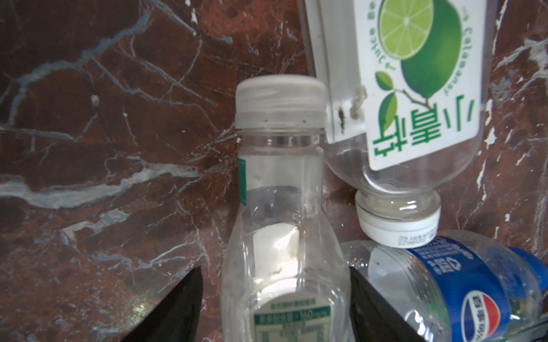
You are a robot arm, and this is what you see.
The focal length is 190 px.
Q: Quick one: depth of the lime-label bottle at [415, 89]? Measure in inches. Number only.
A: 2.9
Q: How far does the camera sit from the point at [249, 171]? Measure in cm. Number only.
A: 7.7
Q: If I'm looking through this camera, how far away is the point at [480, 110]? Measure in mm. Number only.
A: 81
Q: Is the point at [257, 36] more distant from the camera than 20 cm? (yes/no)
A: no
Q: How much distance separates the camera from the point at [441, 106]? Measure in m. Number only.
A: 0.078
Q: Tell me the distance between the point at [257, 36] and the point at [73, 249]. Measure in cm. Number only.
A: 14.8
